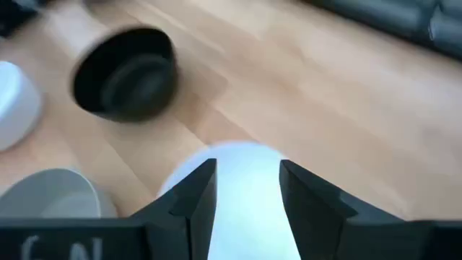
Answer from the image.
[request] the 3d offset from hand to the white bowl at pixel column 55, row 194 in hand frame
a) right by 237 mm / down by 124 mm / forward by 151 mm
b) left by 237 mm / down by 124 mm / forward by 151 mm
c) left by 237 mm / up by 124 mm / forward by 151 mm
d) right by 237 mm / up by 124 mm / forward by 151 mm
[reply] b
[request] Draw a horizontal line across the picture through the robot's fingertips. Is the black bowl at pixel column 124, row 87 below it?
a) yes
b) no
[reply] b
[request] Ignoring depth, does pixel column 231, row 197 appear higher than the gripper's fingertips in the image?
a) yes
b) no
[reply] b
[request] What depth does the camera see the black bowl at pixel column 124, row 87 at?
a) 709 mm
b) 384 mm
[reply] b
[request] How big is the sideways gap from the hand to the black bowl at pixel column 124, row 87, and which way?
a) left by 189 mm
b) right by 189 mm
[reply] a
